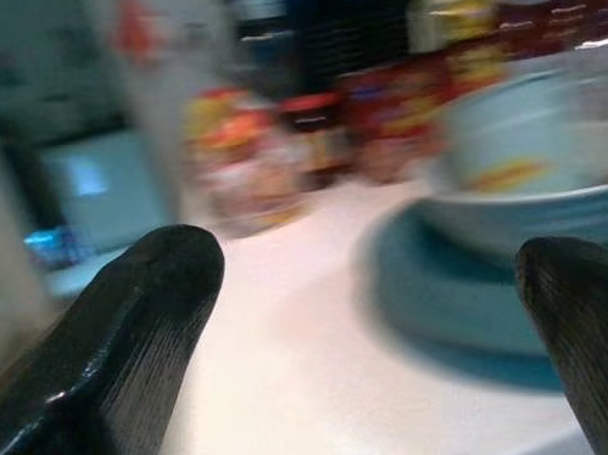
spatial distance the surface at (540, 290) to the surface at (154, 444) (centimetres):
7.3
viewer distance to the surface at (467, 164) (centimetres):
30.8
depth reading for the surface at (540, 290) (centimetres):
9.3
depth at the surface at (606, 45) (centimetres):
52.4
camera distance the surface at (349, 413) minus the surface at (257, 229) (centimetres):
-25.4
